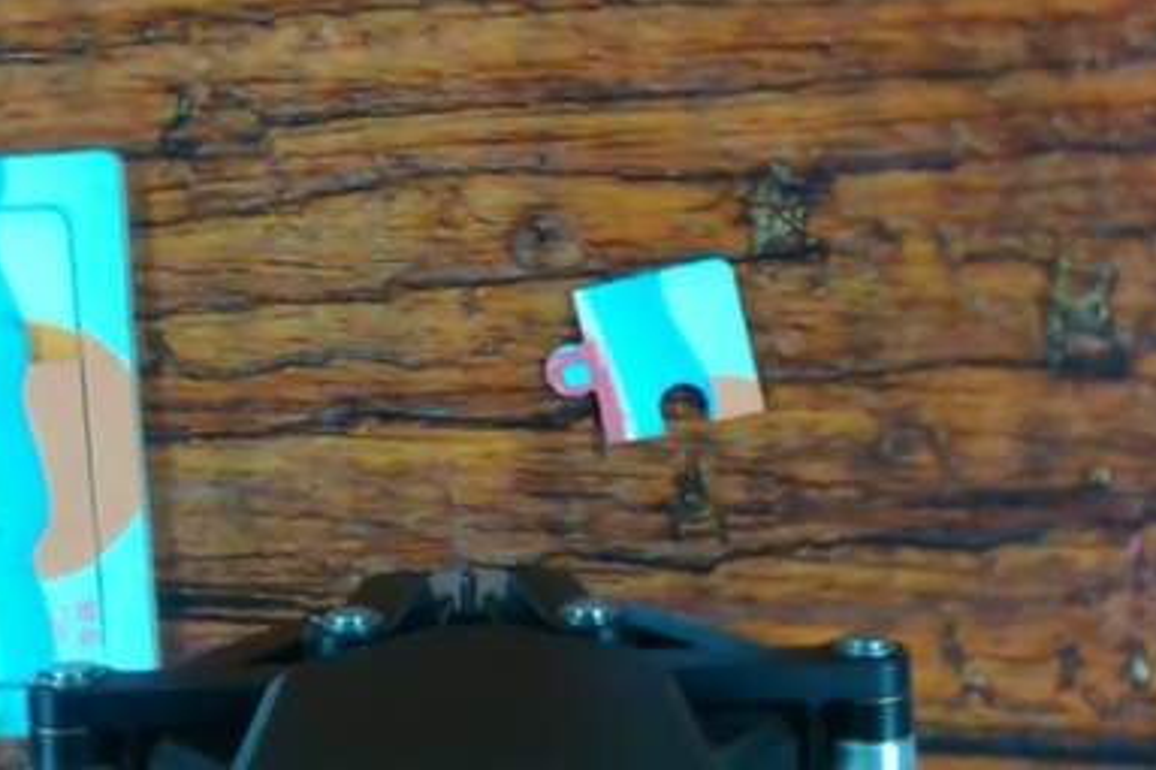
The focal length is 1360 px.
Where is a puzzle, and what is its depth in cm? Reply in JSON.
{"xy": [665, 333], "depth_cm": 34.5}
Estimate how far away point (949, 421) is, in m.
0.344
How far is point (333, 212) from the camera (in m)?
0.351
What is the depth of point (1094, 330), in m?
0.342
